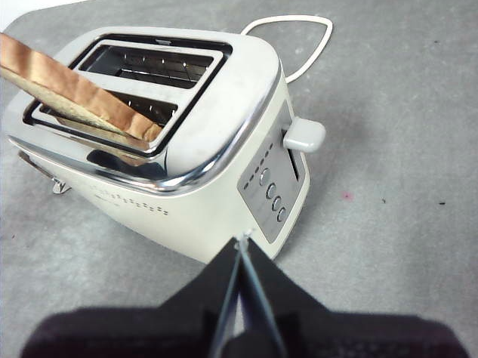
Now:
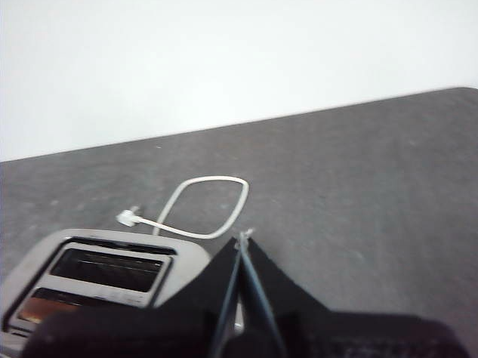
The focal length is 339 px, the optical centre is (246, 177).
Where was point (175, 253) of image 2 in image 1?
[230, 49]
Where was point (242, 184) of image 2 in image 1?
[325, 26]
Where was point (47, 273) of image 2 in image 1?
[76, 68]
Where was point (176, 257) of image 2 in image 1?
[230, 53]
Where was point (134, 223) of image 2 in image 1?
hidden
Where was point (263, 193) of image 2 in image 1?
[353, 36]
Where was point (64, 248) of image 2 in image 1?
[97, 45]
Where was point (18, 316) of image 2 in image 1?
[40, 110]
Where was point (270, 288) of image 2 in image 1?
on the gripper
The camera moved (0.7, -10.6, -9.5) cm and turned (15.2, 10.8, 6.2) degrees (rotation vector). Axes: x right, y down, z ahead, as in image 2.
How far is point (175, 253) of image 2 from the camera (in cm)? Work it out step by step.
In image 1: (230, 49)
Lens distortion: small
With the camera's turn undone = (230, 49) rotated by (-15.2, -10.8, -6.2) degrees = (159, 148)
Disparity in y = 148 − 253 = -105 px
Pixels from centre = 148 − 177 = -29 px
Depth = (focal length × move down − pixels from centre × move ahead) / disparity = (339 × (-10.6) − (-29) × (-9.5)) / (-105) = (-3593.4 − 275.5) / (-105) = -3868.9 / (-105) = 36.8 cm
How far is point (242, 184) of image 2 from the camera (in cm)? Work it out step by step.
In image 1: (325, 26)
Lens distortion: small
With the camera's turn undone = (325, 26) rotated by (-15.2, -10.8, -6.2) degrees = (246, 123)
Disparity in y = 123 − 184 = -61 px
Pixels from centre = 123 − 177 = -54 px
Depth = (focal length × move down − pixels from centre × move ahead) / disparity = (339 × (-10.6) − (-54) × (-9.5)) / (-61) = (-3593.4 − 513) / (-61) = -4106.4 / (-61) = 67.3 cm
